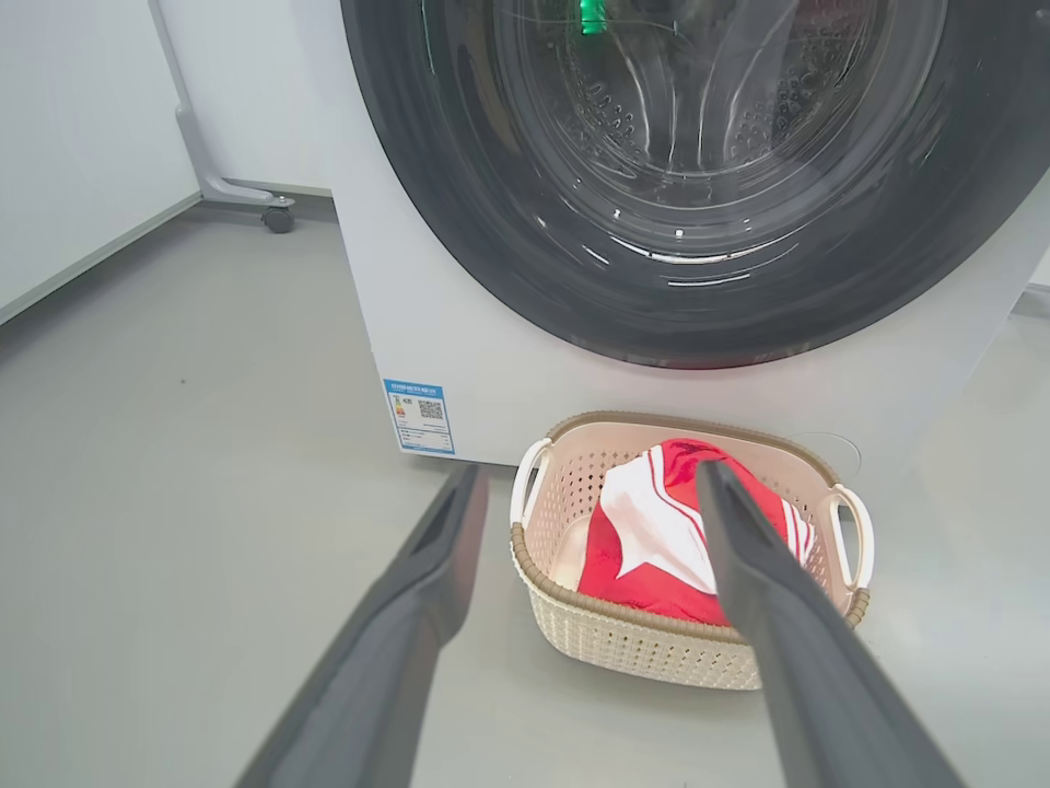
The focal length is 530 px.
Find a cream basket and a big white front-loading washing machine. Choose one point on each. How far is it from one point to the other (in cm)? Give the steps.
Cream basket: pixel (632, 641), depth ≈ 40.3 cm
Big white front-loading washing machine: pixel (696, 215), depth ≈ 44.7 cm
Offset in the image plane ≈ 34.7 cm
Depth offset = 44.7 − 40.3 = 4.4 cm
Distance = √(offset in the image plane² + depth offset²) = √(34.7² + 4.4²) = 35.0 cm
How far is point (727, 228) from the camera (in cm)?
44.2
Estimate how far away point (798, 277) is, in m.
0.41
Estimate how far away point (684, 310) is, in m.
0.44
